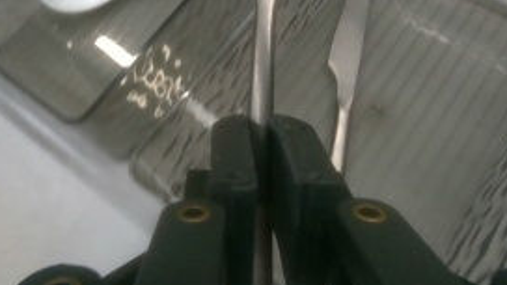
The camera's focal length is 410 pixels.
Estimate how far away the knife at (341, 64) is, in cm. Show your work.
Real size ≈ 2.1 cm
Opposite edges: (328, 63), (359, 67)
Size in the image = √((359 - 328)² + (67 - 63)²) = 31 px
Depth = focal length · real size / size in the image = 410 · 2.1 / 31 = 27.8 cm
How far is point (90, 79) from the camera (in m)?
0.30
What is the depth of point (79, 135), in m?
0.28
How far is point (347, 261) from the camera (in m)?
0.06
